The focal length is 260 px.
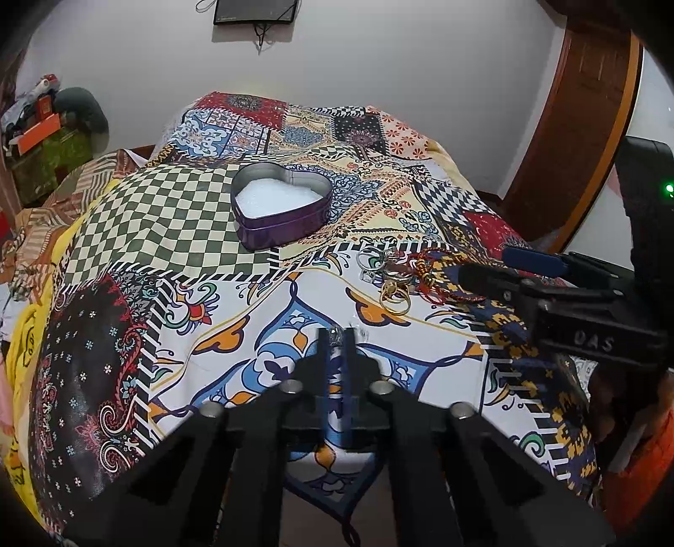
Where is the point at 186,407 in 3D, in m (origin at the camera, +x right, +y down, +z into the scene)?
(-0.074, 0.067, 0.099)

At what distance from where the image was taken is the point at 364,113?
68.4 centimetres

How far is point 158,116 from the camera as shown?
980 mm

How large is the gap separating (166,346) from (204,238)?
113 mm

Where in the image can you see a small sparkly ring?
(336, 335)

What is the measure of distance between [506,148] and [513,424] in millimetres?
2241

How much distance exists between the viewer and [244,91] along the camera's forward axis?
3.460 ft

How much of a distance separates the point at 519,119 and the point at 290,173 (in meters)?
2.145

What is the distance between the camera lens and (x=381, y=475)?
0.238 ft

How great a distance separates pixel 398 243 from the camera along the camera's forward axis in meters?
0.204

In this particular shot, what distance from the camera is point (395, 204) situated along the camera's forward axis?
257mm

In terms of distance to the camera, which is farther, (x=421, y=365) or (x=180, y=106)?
(x=180, y=106)

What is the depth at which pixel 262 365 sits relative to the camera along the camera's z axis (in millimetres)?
114

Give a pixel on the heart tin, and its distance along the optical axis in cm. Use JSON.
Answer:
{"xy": [280, 215], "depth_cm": 20.2}

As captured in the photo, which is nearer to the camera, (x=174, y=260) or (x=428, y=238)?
(x=174, y=260)

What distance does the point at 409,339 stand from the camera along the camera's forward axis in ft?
0.438

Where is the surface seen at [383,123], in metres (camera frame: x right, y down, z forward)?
(0.135, -0.441, 0.671)

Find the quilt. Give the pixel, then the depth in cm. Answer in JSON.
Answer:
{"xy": [177, 211], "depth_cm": 22.0}

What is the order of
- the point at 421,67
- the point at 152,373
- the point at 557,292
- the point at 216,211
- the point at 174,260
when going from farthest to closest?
the point at 421,67, the point at 216,211, the point at 174,260, the point at 152,373, the point at 557,292

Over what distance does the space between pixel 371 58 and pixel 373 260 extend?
1436 millimetres
